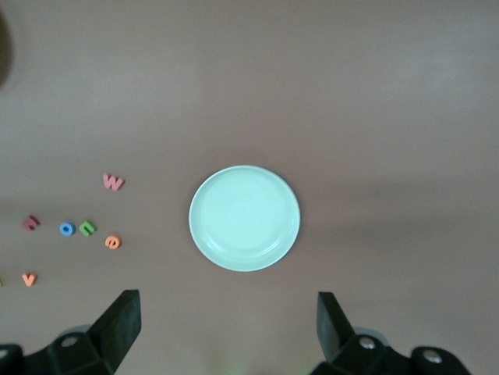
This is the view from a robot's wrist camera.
how wide the blue plate @ (245,210) is (inches)?
7.8 inches
